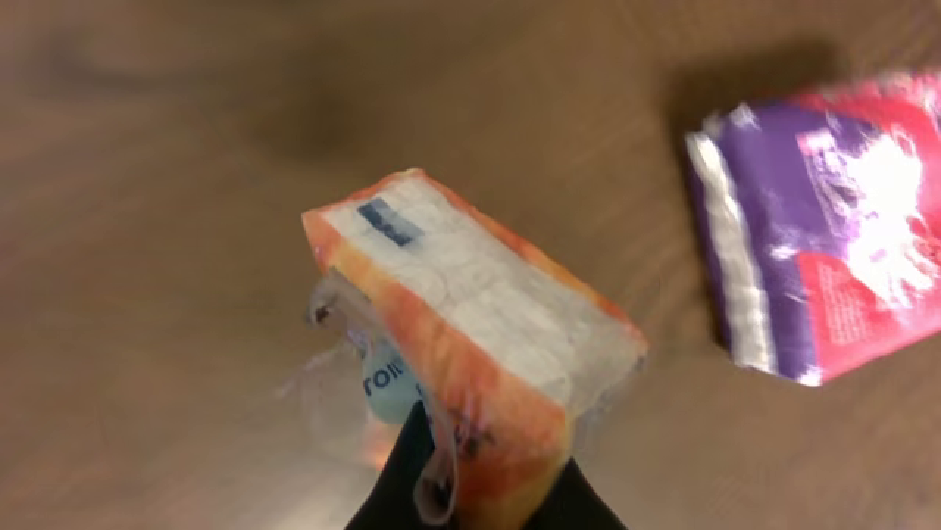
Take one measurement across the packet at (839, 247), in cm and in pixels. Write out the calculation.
Actual size ≈ 13.2 cm
Opposite edges: (808, 93), (863, 363)
Apparent size = √((863 − 808)² + (363 − 93)²) = 276 px
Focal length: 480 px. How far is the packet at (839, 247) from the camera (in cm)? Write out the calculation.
Depth = focal length × actual size ÷ apparent size = 480 × 13.2 ÷ 276 = 23.0 cm
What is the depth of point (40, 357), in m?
0.200
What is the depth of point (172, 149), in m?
0.213
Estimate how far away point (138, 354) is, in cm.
20.8
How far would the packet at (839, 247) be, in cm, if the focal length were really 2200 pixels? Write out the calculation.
Depth = focal length × actual size ÷ apparent size = 2200 × 13.2 ÷ 276 = 105.2 cm
